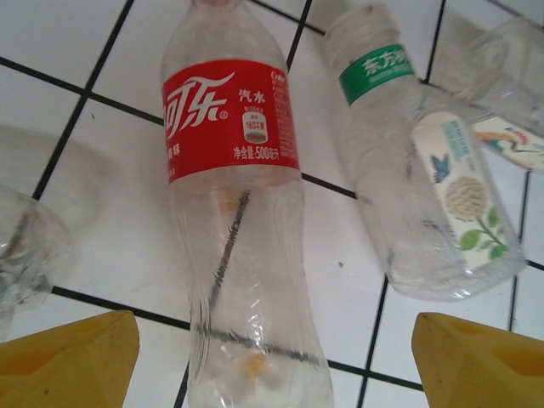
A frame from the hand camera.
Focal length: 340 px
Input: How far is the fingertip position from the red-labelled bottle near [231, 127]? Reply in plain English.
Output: The distance separating the red-labelled bottle near [231, 127] from the fingertips is 0.077 m.
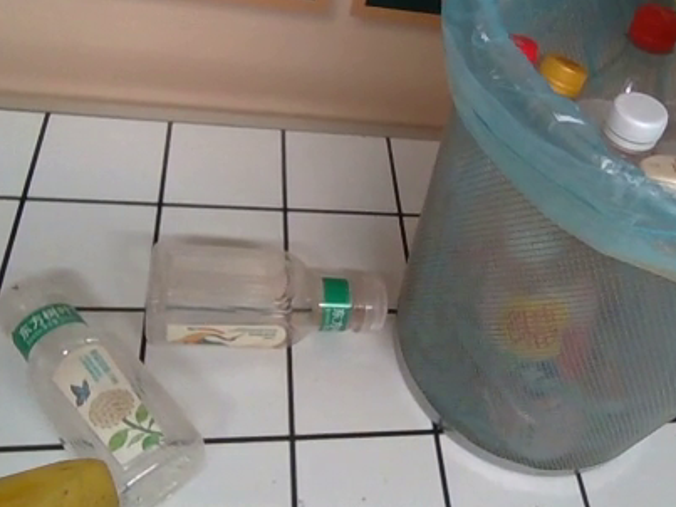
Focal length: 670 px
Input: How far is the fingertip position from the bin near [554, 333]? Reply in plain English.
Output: The distance separating the bin near [554, 333] from the fingertips is 0.248 m.
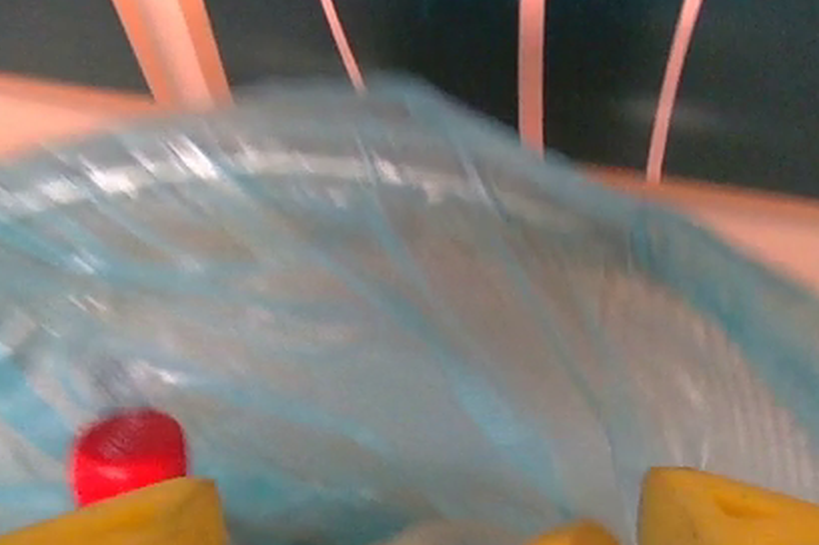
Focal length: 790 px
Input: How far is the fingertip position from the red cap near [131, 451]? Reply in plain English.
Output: The distance separating the red cap near [131, 451] from the fingertips is 0.133 m.
